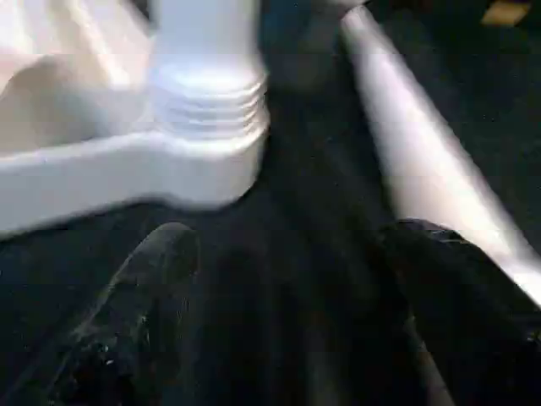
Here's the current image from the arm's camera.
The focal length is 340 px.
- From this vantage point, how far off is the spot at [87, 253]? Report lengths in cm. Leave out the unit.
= 15.2
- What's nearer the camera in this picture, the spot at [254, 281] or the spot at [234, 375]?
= spot at [234, 375]
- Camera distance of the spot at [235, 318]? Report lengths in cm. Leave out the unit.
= 14.0
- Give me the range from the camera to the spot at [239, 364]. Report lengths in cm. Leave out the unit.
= 12.7
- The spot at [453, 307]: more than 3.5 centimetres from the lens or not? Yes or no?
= Yes.
